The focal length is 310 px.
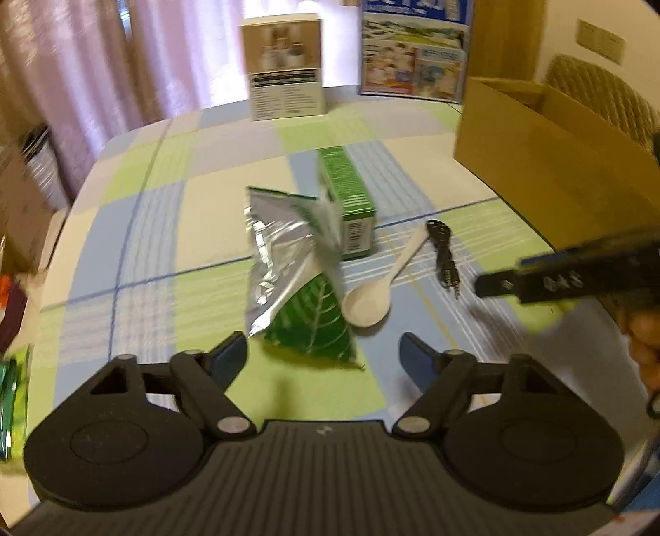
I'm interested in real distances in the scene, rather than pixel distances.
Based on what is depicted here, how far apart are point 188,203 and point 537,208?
425 millimetres

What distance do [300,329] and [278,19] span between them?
47.5cm

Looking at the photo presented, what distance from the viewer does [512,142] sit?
294 mm

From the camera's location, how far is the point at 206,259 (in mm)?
296

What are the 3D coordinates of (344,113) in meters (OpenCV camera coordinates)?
(0.036, -0.272, 0.514)

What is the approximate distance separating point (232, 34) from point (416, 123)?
43.41 inches

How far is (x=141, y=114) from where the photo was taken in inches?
44.36

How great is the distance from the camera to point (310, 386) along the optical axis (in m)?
0.21

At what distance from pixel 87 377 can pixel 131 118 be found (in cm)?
136.8

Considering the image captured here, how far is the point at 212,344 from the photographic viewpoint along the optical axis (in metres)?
0.24

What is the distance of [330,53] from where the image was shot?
3.731ft

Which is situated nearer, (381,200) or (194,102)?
(381,200)

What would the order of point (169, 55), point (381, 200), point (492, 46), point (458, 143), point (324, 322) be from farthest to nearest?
point (169, 55) > point (492, 46) > point (458, 143) > point (381, 200) > point (324, 322)

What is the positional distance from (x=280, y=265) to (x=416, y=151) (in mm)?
299

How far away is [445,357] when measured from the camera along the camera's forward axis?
9.8 centimetres

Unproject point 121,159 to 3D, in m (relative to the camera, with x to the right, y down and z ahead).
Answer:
(-0.369, -0.188, 0.451)

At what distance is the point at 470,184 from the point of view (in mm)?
369

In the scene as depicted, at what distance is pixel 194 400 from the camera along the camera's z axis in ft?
0.22

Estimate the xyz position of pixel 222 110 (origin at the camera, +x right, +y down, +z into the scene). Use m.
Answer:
(-0.209, -0.312, 0.552)

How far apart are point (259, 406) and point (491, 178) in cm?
37.5

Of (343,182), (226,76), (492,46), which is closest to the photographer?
(343,182)

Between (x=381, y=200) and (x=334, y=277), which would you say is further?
(x=381, y=200)

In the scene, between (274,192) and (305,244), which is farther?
(274,192)
